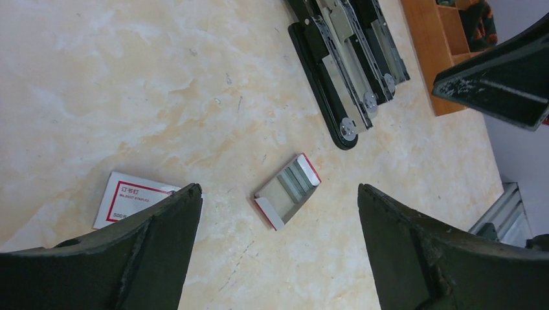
Taking 20 cm as the threshold, is point (314, 86) beyond it from the camera?
=> yes
Point (480, 130) or point (35, 53), farther from camera?
=> Point (480, 130) is the more distant one.
depth of point (487, 97)
In cm, please.
=> The camera is 22.9 cm from point (487, 97).
